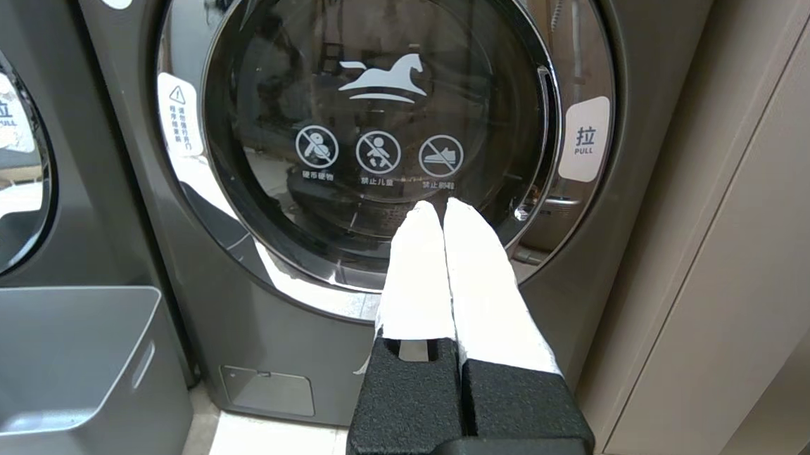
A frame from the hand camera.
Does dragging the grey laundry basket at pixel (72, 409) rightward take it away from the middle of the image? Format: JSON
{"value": "no"}
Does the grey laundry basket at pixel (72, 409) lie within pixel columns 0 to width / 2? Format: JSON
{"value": "yes"}
